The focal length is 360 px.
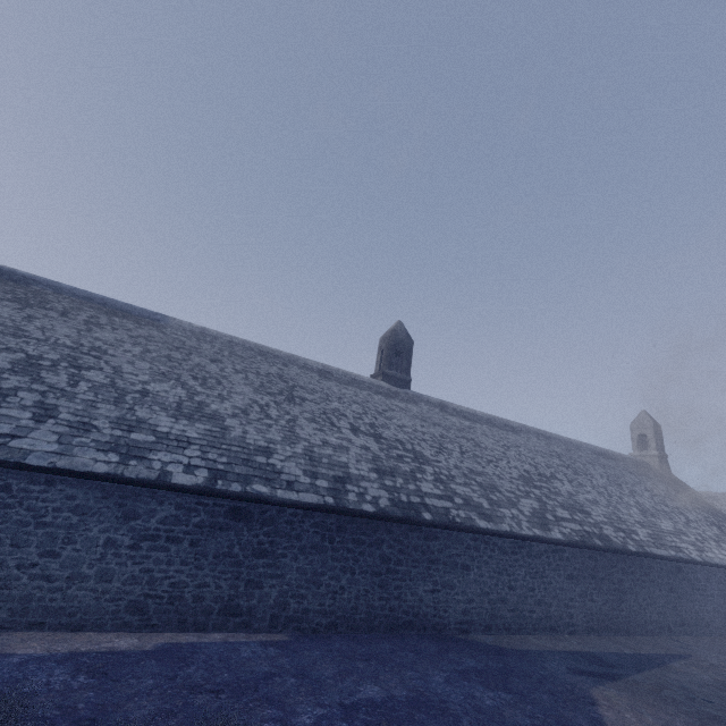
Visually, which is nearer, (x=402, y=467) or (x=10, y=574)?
(x=10, y=574)

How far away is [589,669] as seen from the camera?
928cm

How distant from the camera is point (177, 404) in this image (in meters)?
10.6

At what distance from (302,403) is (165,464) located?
5.79m

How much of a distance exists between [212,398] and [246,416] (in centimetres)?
124

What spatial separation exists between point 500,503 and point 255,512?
29.8ft

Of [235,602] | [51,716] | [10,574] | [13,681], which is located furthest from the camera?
[235,602]

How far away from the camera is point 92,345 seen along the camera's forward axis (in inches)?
444

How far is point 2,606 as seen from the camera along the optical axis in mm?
6641

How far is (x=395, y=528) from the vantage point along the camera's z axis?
10414 millimetres

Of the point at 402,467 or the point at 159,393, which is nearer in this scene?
the point at 159,393

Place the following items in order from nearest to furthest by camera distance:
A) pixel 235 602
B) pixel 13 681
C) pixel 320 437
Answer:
pixel 13 681, pixel 235 602, pixel 320 437

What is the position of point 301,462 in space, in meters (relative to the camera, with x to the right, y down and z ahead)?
(-1.81, 2.91, 10.64)

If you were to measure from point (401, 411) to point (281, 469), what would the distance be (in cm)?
837

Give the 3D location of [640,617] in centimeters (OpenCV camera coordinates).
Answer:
(1058, 972, 1385)

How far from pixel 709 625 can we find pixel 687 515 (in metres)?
6.90

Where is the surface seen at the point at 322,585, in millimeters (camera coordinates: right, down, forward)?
(-1015, 5618, 9148)

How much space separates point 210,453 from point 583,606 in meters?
13.7

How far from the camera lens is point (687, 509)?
21.7 m

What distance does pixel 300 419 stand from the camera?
12.6 metres

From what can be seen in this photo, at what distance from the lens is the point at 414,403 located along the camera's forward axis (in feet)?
62.8

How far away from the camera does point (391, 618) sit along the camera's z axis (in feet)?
31.8

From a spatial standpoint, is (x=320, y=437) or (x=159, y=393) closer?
(x=159, y=393)
